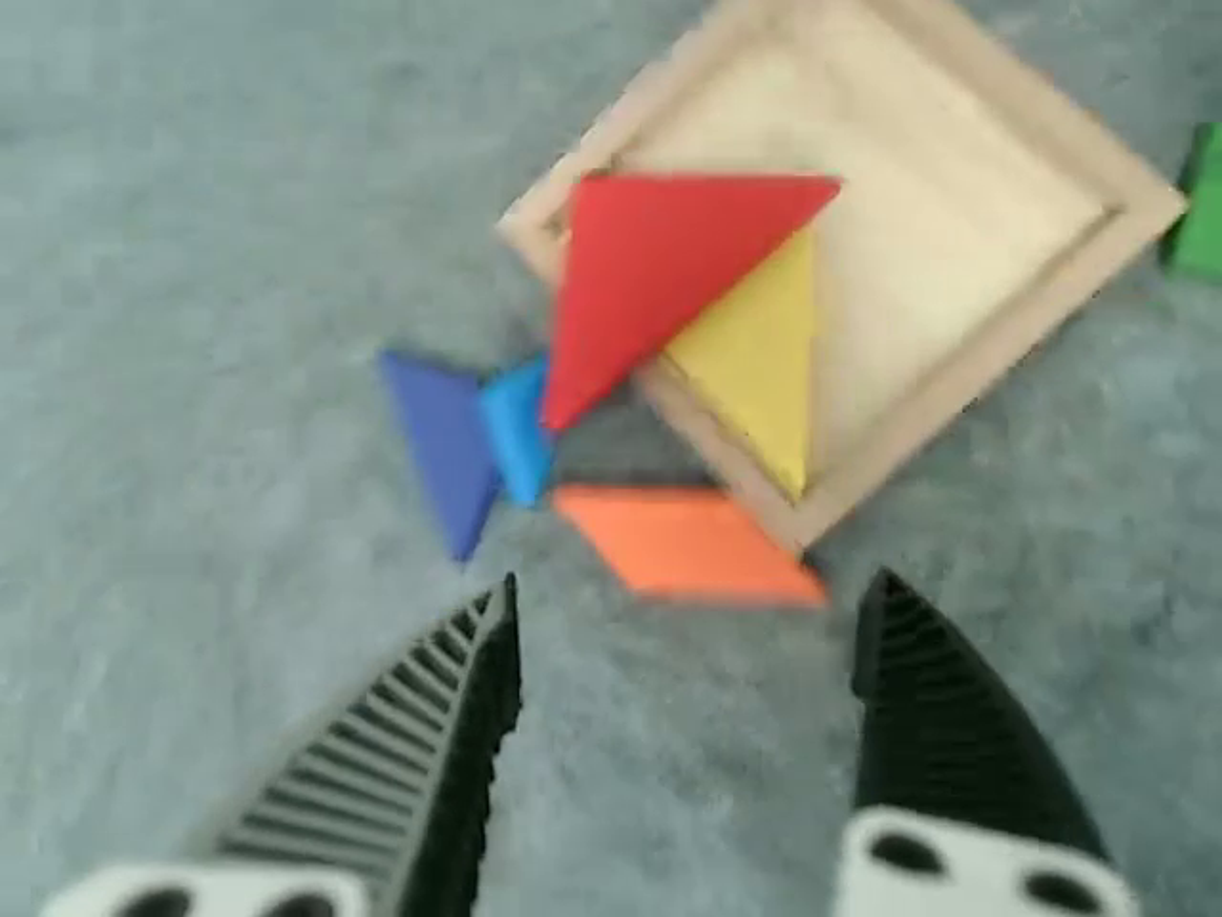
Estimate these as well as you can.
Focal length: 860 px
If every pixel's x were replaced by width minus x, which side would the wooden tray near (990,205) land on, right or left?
left

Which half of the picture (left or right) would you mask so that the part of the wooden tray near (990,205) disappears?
right

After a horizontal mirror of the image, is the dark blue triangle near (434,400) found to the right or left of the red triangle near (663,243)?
right

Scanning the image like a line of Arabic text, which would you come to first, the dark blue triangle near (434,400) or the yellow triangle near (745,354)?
the yellow triangle

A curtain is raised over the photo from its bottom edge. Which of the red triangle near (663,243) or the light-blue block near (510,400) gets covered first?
the light-blue block

